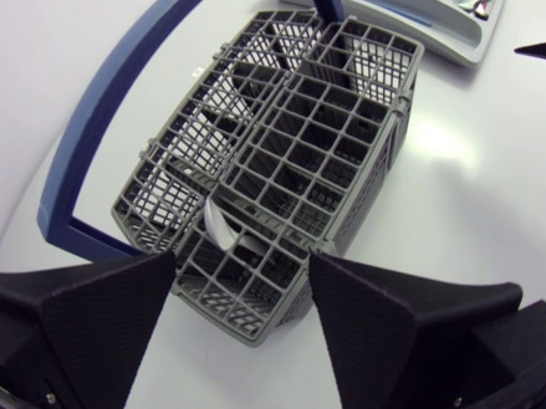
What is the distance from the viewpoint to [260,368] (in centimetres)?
23.7

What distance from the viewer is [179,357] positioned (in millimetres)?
262

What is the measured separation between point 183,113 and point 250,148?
0.068 meters

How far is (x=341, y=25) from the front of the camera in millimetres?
173

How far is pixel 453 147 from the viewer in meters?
0.240

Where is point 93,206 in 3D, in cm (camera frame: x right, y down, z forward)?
(-27.4, 0.8, 37.2)

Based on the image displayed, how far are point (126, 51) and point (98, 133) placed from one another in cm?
3.0

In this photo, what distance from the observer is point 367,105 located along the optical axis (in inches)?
6.09

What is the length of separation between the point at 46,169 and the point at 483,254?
74.2cm

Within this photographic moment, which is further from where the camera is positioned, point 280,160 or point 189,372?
point 189,372

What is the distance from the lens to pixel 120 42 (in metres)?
0.080

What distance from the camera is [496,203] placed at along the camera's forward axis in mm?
211

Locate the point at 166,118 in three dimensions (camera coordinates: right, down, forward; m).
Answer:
(-0.154, -0.123, 0.374)

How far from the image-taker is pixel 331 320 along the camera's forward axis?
8.8 centimetres

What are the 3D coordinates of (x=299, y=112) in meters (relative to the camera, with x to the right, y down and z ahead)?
(0.017, -0.059, 0.174)

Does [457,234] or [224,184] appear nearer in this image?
[224,184]

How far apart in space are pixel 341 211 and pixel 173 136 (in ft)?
0.439

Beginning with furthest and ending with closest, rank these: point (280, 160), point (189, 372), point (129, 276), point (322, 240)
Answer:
point (189, 372)
point (280, 160)
point (322, 240)
point (129, 276)

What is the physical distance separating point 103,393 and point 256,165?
0.141 metres

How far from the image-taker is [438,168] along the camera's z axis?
0.240 meters

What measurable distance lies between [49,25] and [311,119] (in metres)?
0.570

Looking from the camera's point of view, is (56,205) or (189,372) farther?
(189,372)

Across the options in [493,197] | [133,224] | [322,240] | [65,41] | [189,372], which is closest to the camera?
[322,240]
